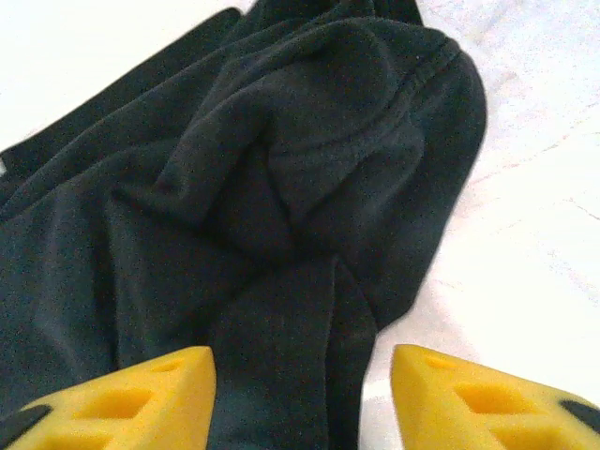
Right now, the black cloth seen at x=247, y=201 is 3.0 inches from the gripper tips.
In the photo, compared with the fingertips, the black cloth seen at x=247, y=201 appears higher.
